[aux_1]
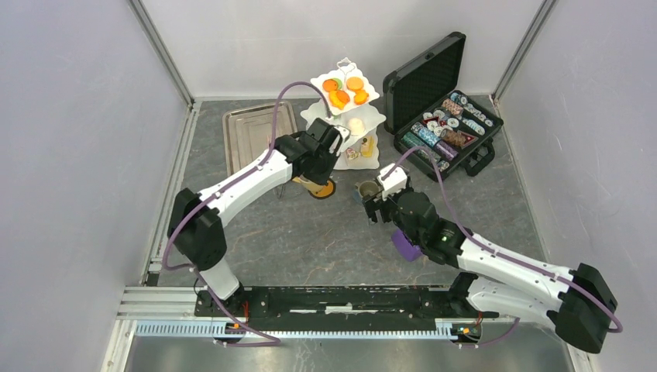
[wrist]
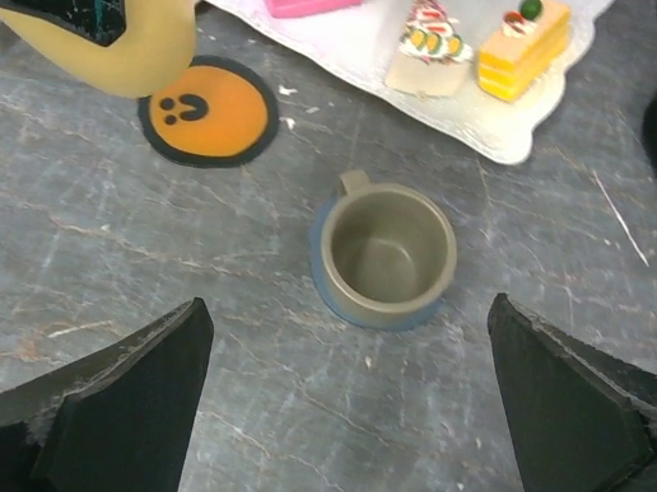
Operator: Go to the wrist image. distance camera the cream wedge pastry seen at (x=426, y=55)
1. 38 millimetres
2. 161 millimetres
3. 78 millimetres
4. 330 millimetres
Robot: 4. 330 millimetres
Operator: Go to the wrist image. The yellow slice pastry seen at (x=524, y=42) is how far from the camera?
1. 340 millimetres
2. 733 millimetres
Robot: 1. 340 millimetres
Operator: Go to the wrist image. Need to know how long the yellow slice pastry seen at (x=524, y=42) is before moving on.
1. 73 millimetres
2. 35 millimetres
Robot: 1. 73 millimetres
